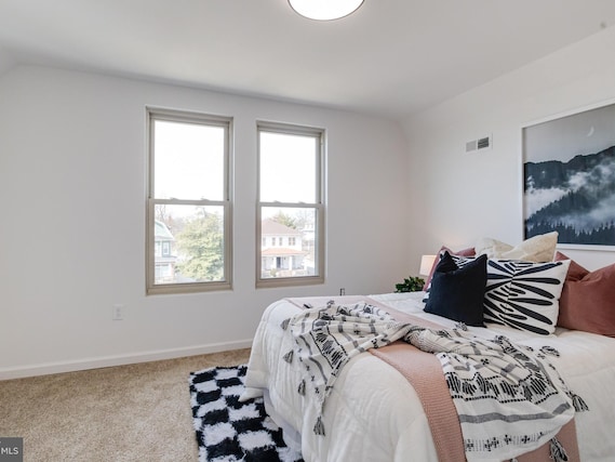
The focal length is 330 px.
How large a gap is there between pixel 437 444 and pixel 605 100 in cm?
249

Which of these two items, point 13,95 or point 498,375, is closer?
point 498,375

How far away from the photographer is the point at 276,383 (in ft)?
5.84

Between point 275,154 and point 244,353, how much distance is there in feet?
6.57

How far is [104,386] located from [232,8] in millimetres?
2691

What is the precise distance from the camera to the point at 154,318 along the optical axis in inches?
113

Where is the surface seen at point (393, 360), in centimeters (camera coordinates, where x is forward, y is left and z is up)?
(124, -32, -48)

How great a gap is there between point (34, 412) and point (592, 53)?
14.0 feet

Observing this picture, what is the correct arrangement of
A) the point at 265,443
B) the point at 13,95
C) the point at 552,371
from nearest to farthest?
the point at 552,371 → the point at 265,443 → the point at 13,95

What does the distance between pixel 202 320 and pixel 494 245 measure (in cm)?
252

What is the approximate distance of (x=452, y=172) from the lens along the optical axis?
11.2 ft

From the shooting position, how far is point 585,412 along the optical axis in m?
1.28

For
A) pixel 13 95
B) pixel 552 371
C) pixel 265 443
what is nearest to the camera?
pixel 552 371

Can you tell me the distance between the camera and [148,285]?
2927 millimetres

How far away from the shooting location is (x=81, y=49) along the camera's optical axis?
2286 mm

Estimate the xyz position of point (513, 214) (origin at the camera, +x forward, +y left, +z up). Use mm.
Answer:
(2818, -1721, 136)

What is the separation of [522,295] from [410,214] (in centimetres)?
222

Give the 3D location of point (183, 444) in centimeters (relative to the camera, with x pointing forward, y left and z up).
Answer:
(173, 67, -114)

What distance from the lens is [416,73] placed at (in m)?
2.71

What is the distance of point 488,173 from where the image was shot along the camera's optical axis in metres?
3.05

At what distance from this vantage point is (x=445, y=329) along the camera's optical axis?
1579 mm

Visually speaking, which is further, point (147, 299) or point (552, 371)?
point (147, 299)
